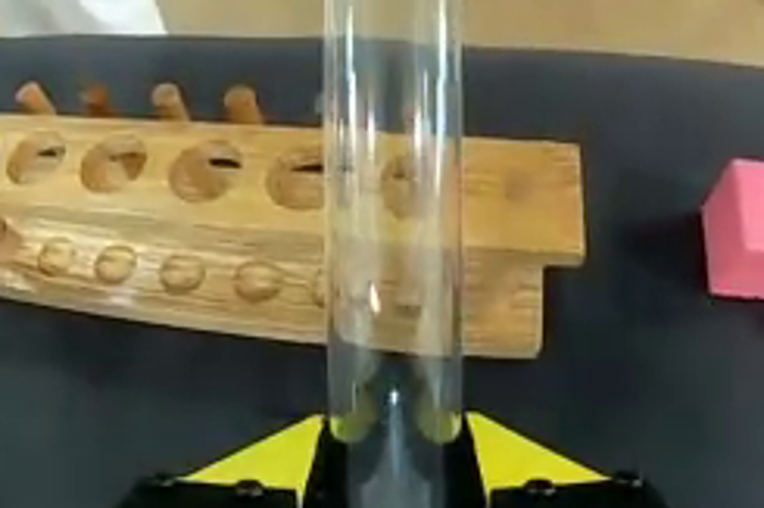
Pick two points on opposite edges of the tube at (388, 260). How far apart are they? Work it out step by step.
True size ≈ 2.0 cm
Edges: (328, 260), (459, 260)
Size in the image = 459 - 328 = 131 px
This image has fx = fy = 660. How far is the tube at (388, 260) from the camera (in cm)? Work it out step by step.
Depth = focal length × true size / size in the image = 660 × 2.0 / 131 = 10.1 cm
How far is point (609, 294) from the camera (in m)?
0.248
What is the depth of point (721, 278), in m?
0.237
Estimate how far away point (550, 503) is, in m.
0.076
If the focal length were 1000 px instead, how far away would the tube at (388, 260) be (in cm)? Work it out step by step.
Depth = focal length × true size / size in the image = 1000 × 2.0 / 131 = 15.3 cm
